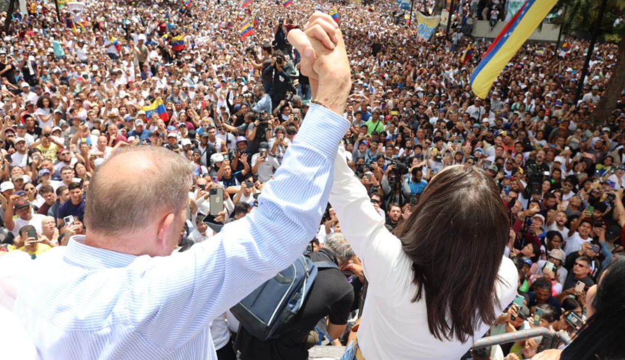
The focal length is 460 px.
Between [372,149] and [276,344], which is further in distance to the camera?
[372,149]

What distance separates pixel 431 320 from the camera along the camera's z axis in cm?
139

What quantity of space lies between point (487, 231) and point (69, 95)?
10.3 meters

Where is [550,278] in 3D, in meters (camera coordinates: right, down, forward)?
(2.82, 1.17, 5.45)

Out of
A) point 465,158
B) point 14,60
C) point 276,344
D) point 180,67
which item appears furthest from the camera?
point 180,67

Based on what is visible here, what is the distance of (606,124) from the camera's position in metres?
10.9

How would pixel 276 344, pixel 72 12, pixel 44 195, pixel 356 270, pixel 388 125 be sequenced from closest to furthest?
pixel 276 344
pixel 356 270
pixel 44 195
pixel 388 125
pixel 72 12

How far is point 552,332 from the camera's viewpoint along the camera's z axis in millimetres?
2707

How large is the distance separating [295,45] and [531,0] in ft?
23.1

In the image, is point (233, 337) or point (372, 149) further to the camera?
point (372, 149)

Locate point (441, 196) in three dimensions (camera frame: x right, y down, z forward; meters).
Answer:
(0.39, 0.05, 1.38)

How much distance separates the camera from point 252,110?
970 centimetres

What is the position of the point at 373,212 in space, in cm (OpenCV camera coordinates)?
(19, 10, 142)

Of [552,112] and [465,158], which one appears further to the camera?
[552,112]

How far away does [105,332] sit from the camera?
898 mm

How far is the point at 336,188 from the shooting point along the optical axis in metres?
1.40

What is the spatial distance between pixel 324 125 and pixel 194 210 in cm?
539

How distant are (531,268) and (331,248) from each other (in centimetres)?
354

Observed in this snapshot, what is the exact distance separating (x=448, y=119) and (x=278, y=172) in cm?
1070

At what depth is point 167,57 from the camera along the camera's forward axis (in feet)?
58.1

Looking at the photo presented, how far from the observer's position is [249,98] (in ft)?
38.0

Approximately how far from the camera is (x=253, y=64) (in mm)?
15180

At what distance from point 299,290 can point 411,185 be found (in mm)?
5593
